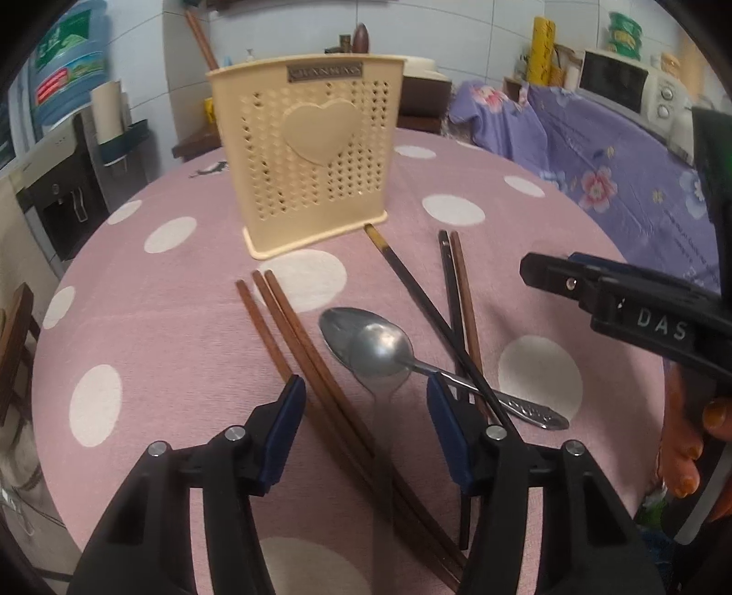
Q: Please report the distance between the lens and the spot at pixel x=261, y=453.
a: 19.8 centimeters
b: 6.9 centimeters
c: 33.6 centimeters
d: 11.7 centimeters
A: b
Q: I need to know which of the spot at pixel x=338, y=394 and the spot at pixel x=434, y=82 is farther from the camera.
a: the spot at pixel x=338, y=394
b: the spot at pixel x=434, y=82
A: b
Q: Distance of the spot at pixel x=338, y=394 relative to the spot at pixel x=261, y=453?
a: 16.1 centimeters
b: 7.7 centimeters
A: b
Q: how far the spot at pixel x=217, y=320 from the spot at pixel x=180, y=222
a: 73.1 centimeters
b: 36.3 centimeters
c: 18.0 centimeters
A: c
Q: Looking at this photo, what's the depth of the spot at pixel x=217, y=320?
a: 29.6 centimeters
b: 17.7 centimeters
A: b
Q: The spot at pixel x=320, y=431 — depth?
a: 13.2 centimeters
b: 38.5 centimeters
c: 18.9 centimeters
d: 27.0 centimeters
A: a
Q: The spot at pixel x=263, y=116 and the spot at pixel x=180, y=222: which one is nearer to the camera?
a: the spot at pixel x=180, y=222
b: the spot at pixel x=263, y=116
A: b
